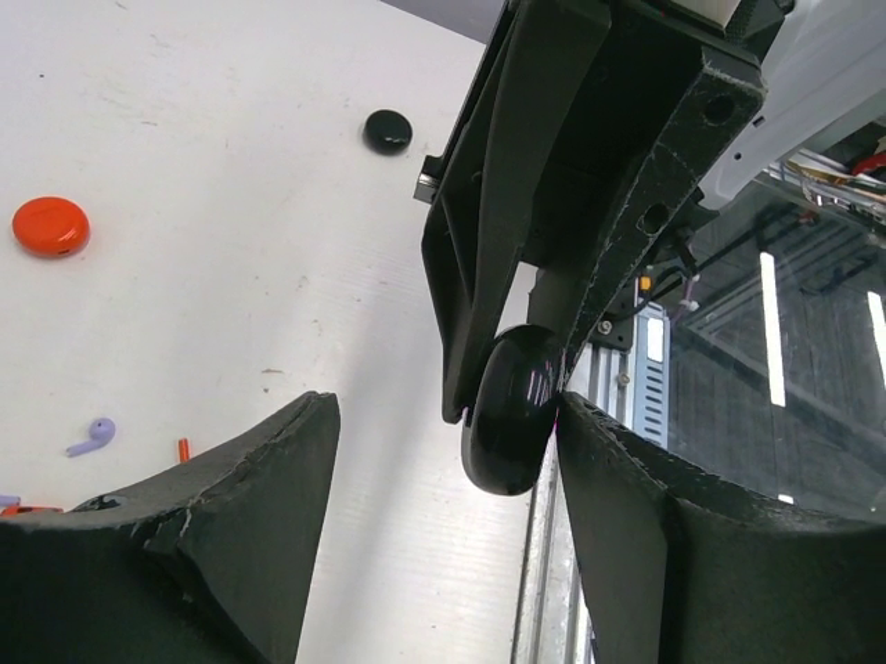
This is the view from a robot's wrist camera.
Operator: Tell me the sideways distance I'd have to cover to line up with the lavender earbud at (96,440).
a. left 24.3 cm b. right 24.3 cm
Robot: a. left 24.3 cm
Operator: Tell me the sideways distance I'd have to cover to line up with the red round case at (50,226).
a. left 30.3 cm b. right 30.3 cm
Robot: a. left 30.3 cm
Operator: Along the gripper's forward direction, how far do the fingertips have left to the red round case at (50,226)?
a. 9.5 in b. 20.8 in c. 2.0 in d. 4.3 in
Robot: a. 9.5 in
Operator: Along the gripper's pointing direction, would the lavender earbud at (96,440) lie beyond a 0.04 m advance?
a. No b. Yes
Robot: b. Yes
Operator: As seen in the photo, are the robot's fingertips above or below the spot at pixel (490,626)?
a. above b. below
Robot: a. above
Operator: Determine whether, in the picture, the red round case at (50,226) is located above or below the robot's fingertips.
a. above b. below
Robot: a. above
